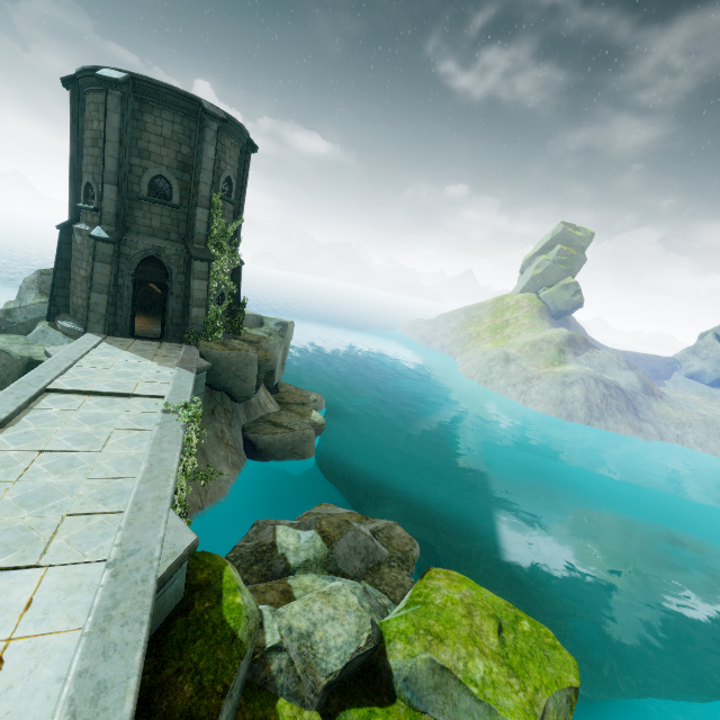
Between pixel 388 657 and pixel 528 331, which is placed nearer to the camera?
pixel 388 657

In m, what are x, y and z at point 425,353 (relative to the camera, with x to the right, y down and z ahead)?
(11.06, -1.04, 60.50)

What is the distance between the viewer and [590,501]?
2959 cm

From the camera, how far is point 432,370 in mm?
56781

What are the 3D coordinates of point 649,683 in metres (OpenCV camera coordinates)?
(12.60, 14.07, 15.66)

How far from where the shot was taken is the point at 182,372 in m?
12.4

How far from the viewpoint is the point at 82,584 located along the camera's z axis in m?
4.84

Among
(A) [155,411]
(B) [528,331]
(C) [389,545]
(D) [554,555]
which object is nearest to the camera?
(A) [155,411]

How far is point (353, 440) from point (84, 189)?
2853 cm

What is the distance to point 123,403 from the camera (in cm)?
988

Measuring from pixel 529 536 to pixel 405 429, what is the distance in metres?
15.8

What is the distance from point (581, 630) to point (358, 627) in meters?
16.0

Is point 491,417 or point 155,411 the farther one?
point 491,417

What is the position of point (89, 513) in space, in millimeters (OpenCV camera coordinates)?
(-4477, 2541, 5957)

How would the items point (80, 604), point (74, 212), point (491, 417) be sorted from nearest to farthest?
point (80, 604)
point (74, 212)
point (491, 417)

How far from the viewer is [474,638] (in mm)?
7352

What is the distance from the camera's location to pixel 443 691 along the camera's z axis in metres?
6.60

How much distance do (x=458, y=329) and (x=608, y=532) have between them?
41810mm

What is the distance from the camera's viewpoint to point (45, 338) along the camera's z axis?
15.3 metres

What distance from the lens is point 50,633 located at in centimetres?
420

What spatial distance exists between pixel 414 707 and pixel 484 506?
25.3 meters

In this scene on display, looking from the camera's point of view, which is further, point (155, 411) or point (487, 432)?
point (487, 432)

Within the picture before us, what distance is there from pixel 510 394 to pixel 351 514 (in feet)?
101
